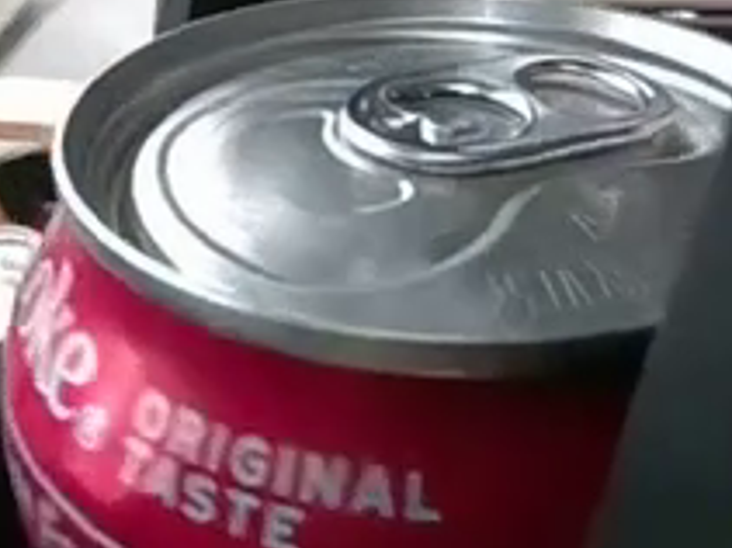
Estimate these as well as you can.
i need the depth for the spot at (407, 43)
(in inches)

approximately 3.6 in

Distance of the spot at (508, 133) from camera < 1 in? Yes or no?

no

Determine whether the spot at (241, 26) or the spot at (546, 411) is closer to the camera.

the spot at (546, 411)

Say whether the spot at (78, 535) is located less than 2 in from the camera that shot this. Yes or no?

no

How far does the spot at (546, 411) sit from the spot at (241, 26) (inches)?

approximately 1.7 in

